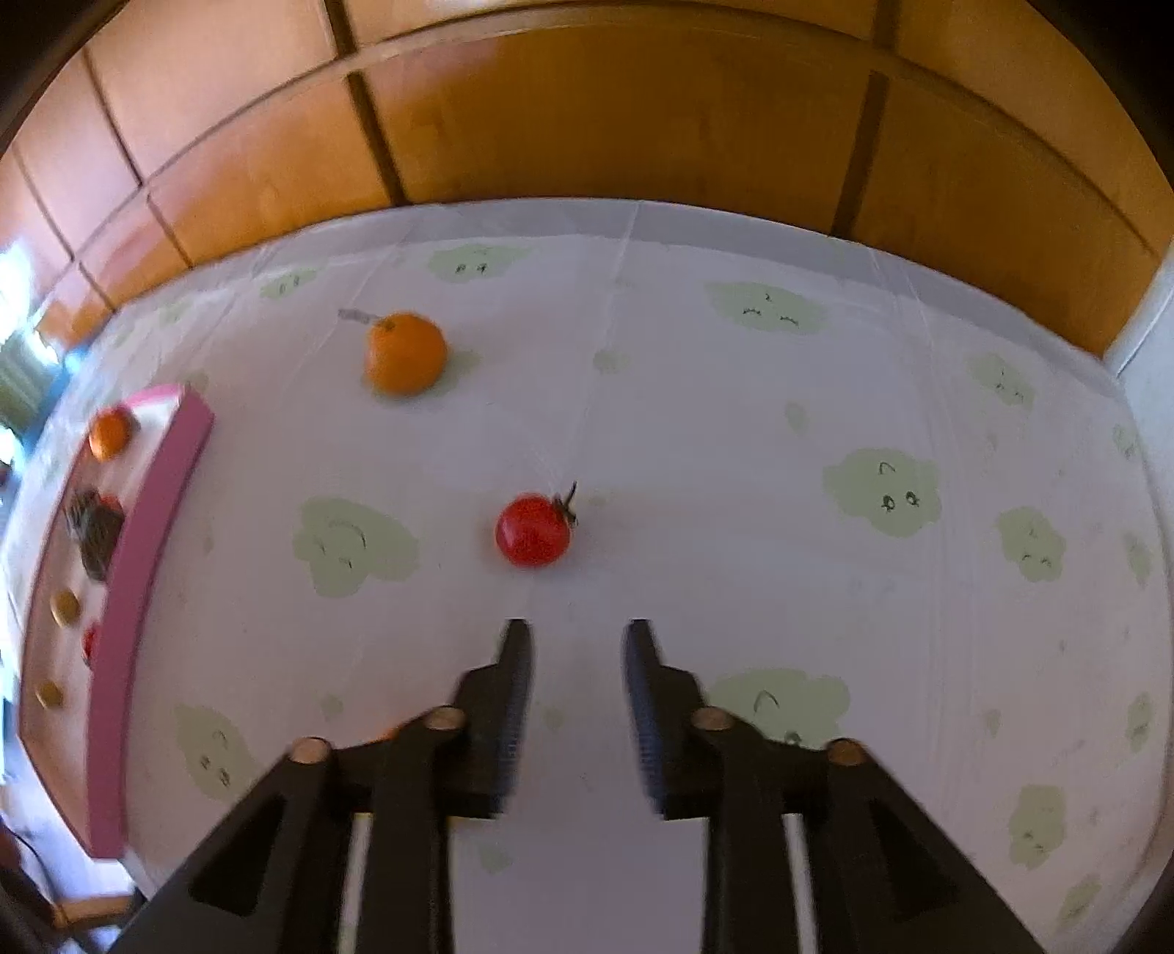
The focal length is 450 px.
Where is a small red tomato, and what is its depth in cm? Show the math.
Pixel: (536, 525)
Endpoints: (532, 494), (547, 564)
Apparent span = √((547 − 532)² + (564 − 494)²) = 72 px
Physical span ≈ 2.5 cm
Distance = focal length × physical span ÷ apparent span = 450 × 2.5 ÷ 72 = 15.6 cm
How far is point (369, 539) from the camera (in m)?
0.175
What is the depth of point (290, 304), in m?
0.258
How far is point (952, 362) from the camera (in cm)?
19.7
